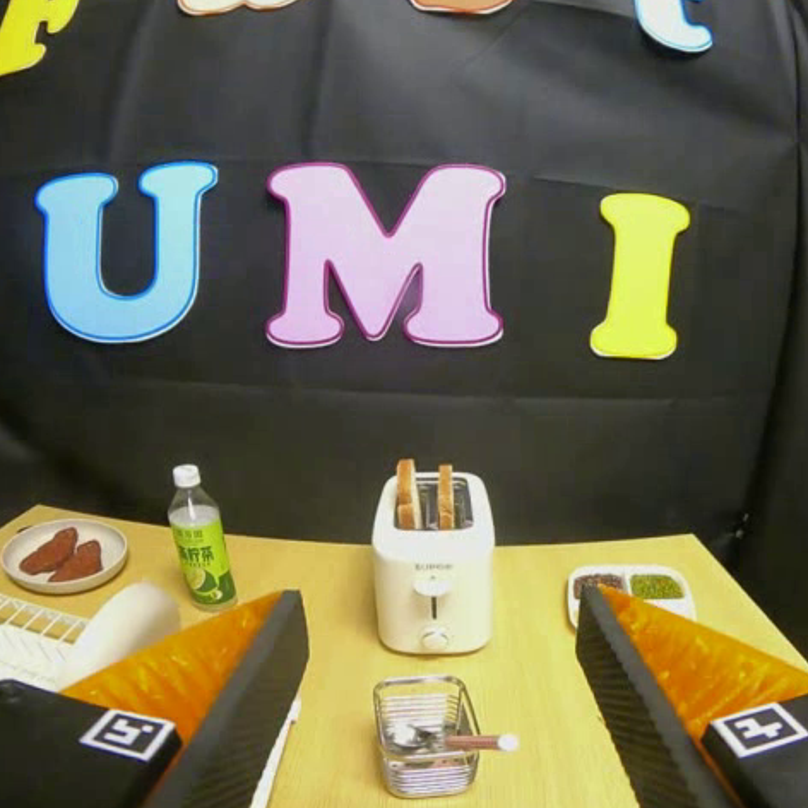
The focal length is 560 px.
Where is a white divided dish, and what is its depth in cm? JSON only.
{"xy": [685, 601], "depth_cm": 57.5}
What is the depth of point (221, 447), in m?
0.792
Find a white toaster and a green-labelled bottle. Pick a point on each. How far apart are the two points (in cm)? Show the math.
White toaster: pixel (433, 564), depth ≈ 48.3 cm
Green-labelled bottle: pixel (199, 524), depth ≈ 54.3 cm
Offset in the image plane ≈ 25.8 cm
Depth offset = 54.3 − 48.3 = 6.0 cm
Straight-line distance = √(offset in the image plane² + depth offset²) = √(25.8² + 6.0²) = 26.5 cm
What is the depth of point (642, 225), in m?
0.823
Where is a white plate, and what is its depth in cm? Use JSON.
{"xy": [38, 533], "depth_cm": 63.8}
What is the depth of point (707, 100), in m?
0.808
